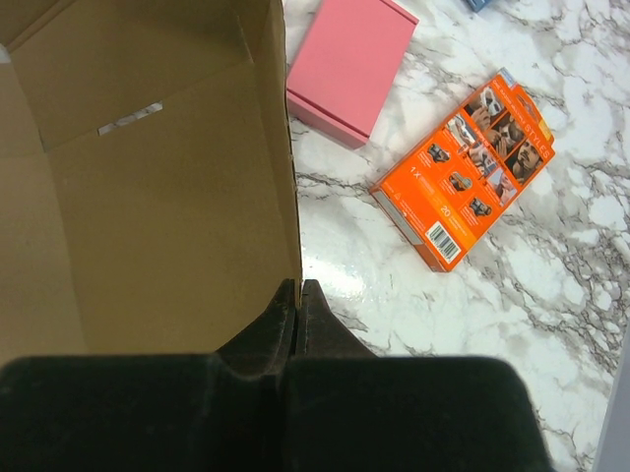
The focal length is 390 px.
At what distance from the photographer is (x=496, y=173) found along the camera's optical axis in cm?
35.6

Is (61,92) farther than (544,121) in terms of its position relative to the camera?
No

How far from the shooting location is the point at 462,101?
15.00 inches

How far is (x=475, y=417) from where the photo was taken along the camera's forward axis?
0.100 ft

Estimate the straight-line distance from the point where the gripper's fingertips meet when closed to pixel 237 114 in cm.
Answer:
7.9

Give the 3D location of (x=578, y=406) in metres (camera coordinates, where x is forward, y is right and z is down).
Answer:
(0.398, 0.272, 0.176)

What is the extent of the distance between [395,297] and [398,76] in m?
0.206

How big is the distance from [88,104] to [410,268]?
0.274 metres

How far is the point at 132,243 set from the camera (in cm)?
21.7

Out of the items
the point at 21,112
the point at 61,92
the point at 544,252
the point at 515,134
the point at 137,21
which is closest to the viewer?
the point at 137,21

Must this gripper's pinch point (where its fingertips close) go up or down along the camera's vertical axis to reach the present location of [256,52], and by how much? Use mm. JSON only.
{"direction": "up", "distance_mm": 91}

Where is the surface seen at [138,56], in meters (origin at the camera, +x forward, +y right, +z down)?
(0.182, -0.085, -0.087)

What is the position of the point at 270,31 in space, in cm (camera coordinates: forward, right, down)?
(13.4, -1.7, -7.2)

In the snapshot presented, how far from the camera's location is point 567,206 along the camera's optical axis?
0.413 metres

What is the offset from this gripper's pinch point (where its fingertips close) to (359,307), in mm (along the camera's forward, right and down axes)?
(185, 43, 40)

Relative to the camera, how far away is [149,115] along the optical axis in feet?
0.631

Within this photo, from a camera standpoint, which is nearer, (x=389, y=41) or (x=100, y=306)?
(x=100, y=306)

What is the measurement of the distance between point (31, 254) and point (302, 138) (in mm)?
214

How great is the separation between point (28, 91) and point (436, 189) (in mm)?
303

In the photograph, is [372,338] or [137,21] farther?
[372,338]

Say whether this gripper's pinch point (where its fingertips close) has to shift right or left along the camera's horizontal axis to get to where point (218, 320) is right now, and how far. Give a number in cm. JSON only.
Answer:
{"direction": "left", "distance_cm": 4.3}

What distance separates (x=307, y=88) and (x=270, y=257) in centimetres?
18.9

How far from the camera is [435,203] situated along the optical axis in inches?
13.18

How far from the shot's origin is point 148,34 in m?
0.174

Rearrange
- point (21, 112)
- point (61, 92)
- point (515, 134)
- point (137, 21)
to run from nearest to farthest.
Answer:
point (137, 21) → point (61, 92) → point (21, 112) → point (515, 134)

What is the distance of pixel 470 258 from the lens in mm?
371

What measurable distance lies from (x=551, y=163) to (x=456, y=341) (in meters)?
0.220
